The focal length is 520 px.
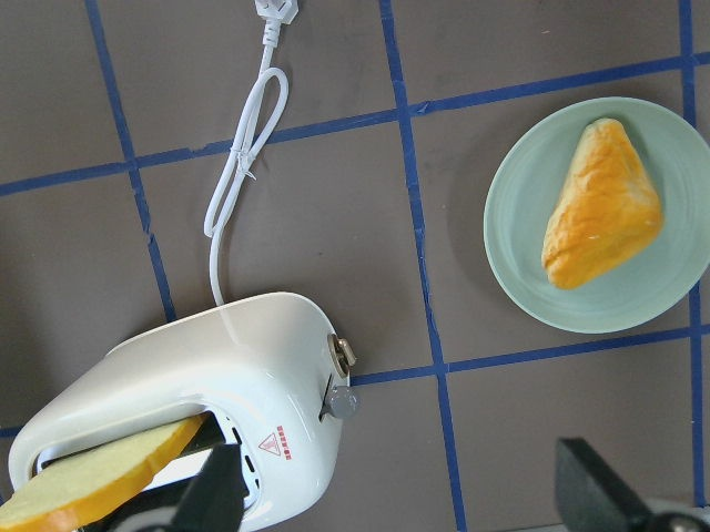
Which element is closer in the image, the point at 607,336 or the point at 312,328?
the point at 312,328

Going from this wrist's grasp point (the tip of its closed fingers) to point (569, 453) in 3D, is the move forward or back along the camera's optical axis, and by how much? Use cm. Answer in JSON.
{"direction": "back", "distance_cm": 2.5}

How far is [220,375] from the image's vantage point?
332 millimetres

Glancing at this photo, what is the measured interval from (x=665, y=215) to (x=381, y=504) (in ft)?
1.276

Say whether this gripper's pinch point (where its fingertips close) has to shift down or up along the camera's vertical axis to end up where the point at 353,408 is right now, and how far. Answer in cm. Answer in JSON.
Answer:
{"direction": "down", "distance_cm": 4.1}

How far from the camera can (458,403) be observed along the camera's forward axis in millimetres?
503

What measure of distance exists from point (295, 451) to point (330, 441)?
1.22 inches

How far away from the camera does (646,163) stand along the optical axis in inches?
17.43

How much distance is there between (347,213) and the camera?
1.528ft

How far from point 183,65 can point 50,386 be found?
34.1cm

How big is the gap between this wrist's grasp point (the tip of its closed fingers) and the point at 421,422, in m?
0.366

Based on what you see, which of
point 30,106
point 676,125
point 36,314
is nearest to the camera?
point 676,125

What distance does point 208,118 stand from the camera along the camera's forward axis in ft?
1.481

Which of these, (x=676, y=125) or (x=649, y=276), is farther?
(x=649, y=276)

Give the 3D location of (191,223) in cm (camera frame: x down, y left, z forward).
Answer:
(-3.9, 15.2, 47.3)

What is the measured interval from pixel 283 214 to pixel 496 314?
218 millimetres

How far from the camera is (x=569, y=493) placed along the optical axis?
0.445 feet

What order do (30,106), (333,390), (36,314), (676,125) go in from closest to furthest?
(333,390)
(676,125)
(30,106)
(36,314)

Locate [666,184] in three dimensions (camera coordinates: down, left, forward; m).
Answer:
(-0.071, -0.268, 0.446)

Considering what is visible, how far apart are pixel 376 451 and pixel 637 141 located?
0.374 m

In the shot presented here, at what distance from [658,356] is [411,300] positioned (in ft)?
0.785

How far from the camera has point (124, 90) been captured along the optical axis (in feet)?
1.471

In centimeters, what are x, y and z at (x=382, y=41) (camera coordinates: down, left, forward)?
(-18.8, -2.1, 43.2)

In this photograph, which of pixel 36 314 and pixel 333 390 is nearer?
pixel 333 390

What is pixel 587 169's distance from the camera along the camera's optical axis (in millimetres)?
416

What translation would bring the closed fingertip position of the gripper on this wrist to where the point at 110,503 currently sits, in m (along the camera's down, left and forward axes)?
(0.071, 0.145, 0.118)

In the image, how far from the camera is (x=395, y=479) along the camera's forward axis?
52.4cm
